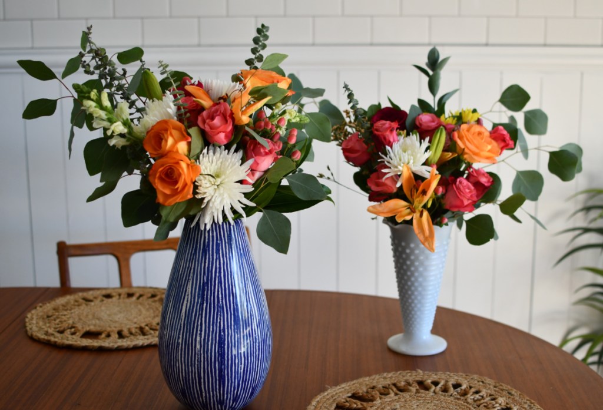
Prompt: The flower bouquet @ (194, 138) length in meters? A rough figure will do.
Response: It comes to about 0.5 m.

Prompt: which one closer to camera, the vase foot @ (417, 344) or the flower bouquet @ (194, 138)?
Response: Looks like the flower bouquet.

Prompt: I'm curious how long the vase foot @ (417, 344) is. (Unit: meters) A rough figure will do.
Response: Best guess, 0.1 m.

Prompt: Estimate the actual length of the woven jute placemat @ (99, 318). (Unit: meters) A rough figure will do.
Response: 0.3 m.

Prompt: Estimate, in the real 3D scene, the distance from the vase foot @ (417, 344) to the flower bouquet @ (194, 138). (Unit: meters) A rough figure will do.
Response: approx 0.7 m

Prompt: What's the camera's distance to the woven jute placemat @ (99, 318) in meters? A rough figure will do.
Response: About 2.0 m.

